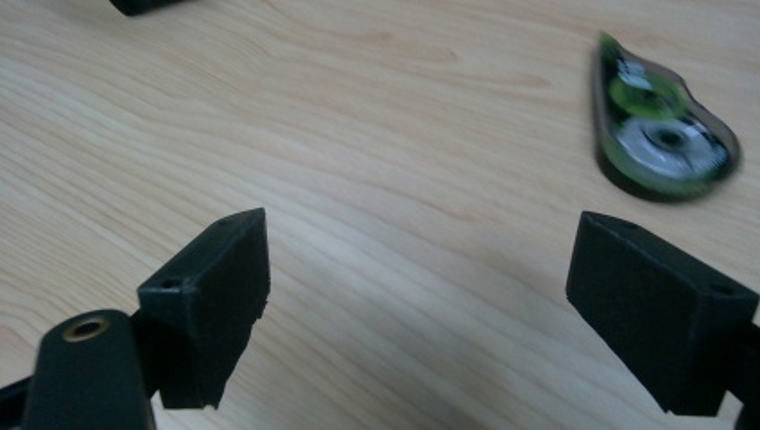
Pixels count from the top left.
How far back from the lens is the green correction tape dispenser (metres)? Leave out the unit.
0.153
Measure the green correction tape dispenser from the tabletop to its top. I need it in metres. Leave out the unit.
0.015
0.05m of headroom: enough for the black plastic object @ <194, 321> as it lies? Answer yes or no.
no
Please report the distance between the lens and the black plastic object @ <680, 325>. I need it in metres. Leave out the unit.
0.078
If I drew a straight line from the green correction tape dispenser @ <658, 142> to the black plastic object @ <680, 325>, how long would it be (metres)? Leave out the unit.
0.103
